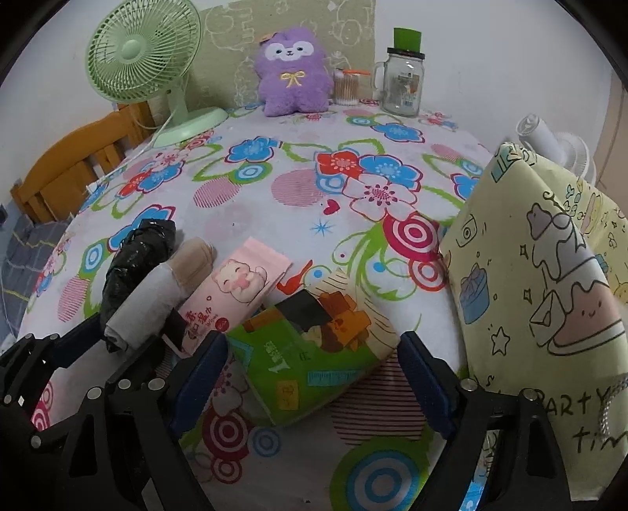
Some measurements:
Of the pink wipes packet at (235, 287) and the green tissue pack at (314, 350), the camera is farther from the pink wipes packet.
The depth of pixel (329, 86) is 36.1 cm.
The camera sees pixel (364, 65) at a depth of 39.8 cm.
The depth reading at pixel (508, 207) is 7.8 cm.
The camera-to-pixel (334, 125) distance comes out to 33.1 cm.
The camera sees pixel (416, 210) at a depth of 19.7 cm.
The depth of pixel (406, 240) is 17.5 cm.
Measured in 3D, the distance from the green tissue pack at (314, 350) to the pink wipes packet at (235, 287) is 6.6 cm.
